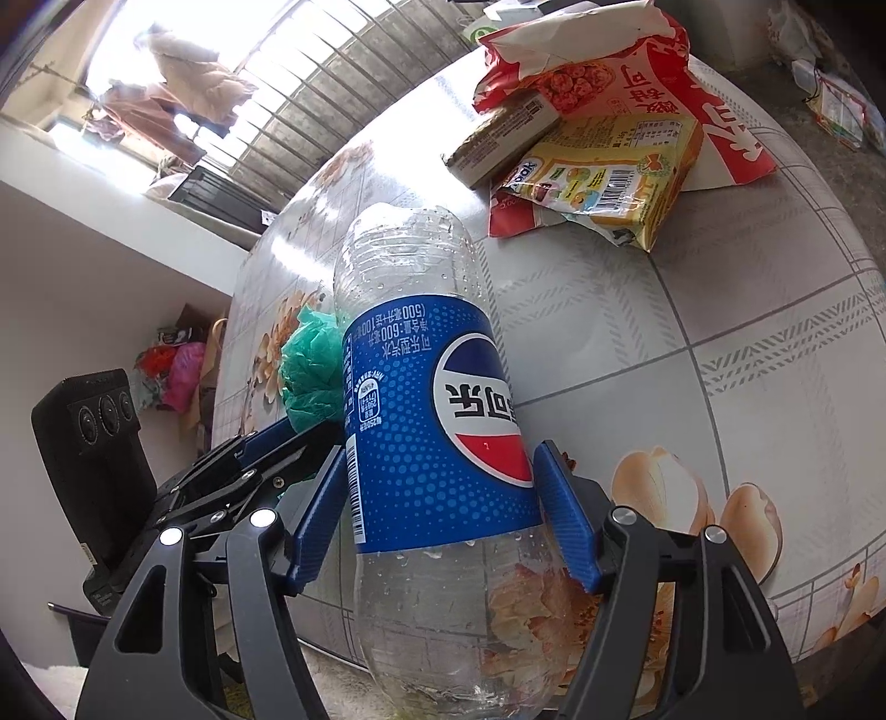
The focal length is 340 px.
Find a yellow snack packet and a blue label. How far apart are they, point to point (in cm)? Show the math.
Yellow snack packet: at (613, 173), depth ≈ 12.1 cm
Blue label: at (438, 463), depth ≈ 9.1 cm
Gap in the image plane ≈ 13.8 cm
Depth gap = 12.1 - 9.1 = 3.0 cm
Straight-line distance = √(gap in the image plane² + depth gap²) = √(13.8² + 3.0²) = 14.1 cm
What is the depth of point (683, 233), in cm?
12.3
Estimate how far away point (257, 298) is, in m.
0.445
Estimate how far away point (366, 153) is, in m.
0.379
